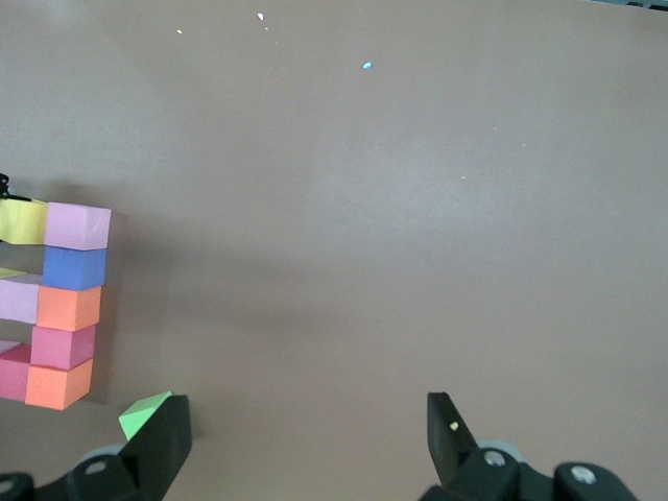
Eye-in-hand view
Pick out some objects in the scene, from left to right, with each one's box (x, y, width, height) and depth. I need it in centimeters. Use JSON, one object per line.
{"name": "pink cube", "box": [0, 273, 41, 51], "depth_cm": 58.4}
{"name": "yellow cube", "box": [0, 198, 48, 47], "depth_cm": 57.3}
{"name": "orange cube", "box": [25, 359, 68, 51], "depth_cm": 59.4}
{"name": "pink cube", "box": [30, 325, 66, 46], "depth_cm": 59.4}
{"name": "orange cube", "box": [37, 286, 64, 46], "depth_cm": 58.6}
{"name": "blue cube", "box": [42, 246, 64, 45], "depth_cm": 58.4}
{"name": "pink cube", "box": [45, 202, 66, 48], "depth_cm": 57.8}

